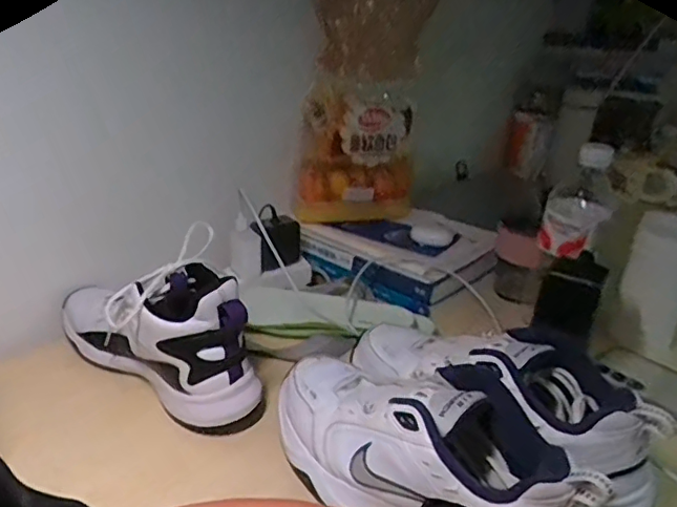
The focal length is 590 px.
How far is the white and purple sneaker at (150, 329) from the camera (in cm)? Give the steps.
Opposite edges: (137, 278), (224, 434)
Real size across the view ≈ 18.3 cm
Size in pixels = √((224 - 137)² + (434 - 278)²) = 179 px
Distance = focal length · real size / size in pixels = 590 · 18.3 / 179 = 60.3 cm
